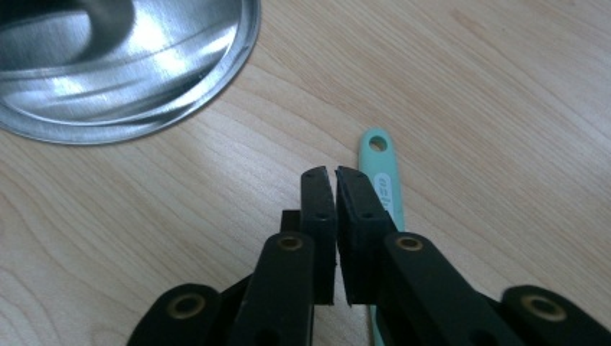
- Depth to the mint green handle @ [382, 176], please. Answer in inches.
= 5.2
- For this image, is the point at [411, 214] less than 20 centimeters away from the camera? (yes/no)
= yes
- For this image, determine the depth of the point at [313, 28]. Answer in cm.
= 16.2
